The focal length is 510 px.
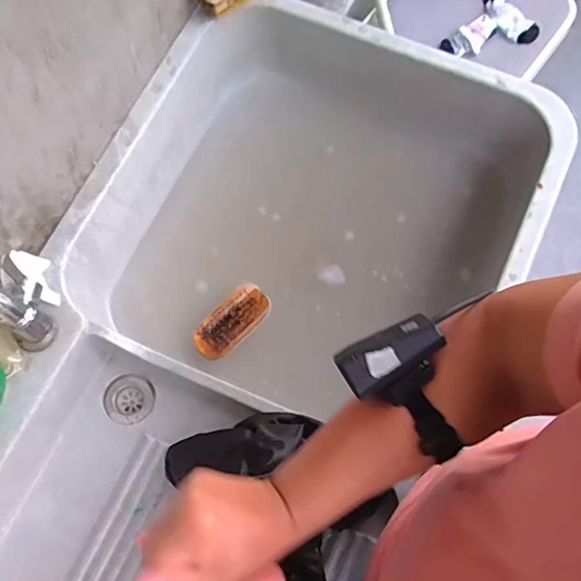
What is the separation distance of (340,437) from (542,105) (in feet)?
1.857

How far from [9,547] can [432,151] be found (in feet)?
2.499

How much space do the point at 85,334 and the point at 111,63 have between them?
12.56 inches

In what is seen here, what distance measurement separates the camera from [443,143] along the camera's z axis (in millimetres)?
771

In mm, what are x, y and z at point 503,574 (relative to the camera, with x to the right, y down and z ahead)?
(119, 159, 258)

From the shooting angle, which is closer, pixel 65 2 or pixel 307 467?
pixel 307 467

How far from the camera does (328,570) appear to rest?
1.709ft

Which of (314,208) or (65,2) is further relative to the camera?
(314,208)

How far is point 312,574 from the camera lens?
1.577 feet

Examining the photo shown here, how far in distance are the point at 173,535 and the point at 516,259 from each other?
0.516 m

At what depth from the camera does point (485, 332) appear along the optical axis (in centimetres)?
33.0

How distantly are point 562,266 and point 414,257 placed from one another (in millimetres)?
824

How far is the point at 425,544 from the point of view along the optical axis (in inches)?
13.76

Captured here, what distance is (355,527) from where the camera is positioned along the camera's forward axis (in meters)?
0.535

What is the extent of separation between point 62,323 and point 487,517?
524mm

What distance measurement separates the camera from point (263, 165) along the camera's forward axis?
821 millimetres

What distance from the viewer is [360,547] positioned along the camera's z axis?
52.6 cm

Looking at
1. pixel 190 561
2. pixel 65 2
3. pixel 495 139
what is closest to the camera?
pixel 190 561

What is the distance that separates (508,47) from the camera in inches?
42.44

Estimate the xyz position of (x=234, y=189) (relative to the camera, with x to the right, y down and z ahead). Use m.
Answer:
(-0.082, -0.145, 0.813)

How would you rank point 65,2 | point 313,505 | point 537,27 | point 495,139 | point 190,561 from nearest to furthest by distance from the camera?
point 190,561
point 313,505
point 65,2
point 495,139
point 537,27

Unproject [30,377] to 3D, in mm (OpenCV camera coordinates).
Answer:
(-299, 103, 597)

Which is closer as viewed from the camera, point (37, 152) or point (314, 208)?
point (37, 152)
